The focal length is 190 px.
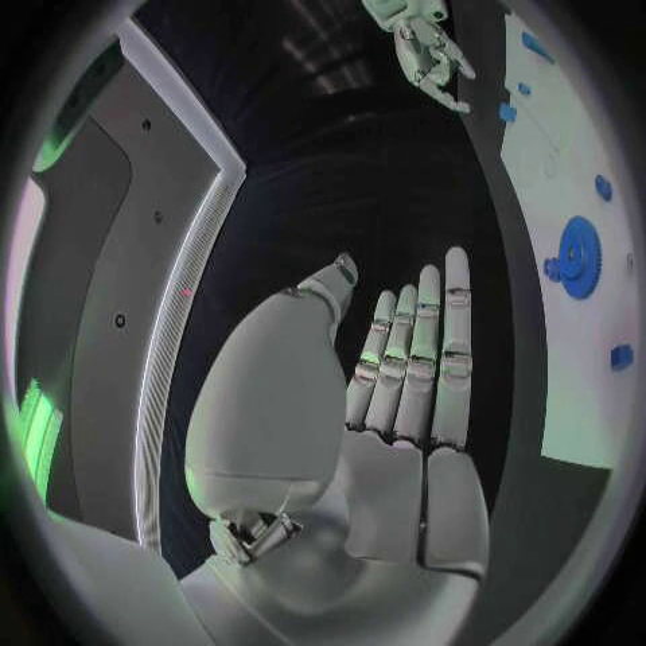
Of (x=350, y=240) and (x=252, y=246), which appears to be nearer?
(x=350, y=240)

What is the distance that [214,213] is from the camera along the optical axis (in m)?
1.37

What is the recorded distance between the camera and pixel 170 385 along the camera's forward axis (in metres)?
1.13

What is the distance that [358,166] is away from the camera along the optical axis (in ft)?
2.77

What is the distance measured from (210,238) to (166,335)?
30.11 inches

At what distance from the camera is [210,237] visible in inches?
53.56

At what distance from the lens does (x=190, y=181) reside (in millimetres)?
1184

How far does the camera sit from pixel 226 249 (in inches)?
47.55

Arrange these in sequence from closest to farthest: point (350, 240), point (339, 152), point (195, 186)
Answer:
point (350, 240) < point (339, 152) < point (195, 186)

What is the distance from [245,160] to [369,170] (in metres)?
1.37

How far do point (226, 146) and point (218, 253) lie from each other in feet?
2.97

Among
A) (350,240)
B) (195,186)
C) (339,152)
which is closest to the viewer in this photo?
(350,240)

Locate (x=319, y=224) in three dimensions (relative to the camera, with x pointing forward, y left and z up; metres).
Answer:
(0.838, 0.028, 0.385)

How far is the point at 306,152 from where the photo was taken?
3.695ft

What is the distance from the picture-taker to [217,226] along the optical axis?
139.1cm

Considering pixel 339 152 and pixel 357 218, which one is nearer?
pixel 357 218

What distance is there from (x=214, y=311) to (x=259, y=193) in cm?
80.8

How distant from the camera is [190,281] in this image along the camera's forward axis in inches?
49.98

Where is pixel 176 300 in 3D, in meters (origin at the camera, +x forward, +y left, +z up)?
(1.205, 1.221, 0.146)

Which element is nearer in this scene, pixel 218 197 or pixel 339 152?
pixel 339 152

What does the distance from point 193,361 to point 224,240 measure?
786mm

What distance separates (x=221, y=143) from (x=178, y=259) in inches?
37.53

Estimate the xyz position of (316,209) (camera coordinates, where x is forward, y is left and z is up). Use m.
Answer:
(0.880, 0.044, 0.473)
